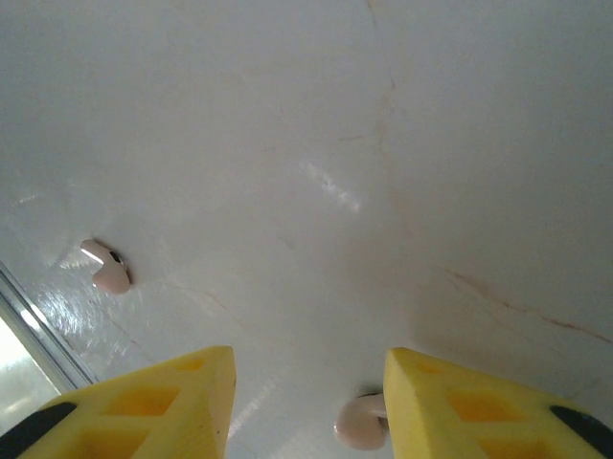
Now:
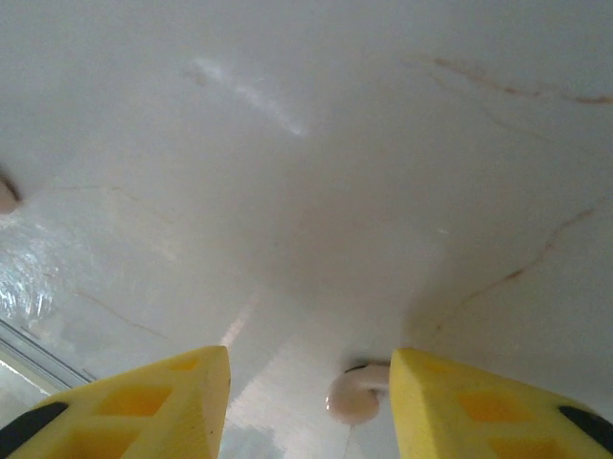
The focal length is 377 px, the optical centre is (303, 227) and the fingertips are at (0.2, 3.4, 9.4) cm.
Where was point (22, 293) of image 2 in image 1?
[88, 332]
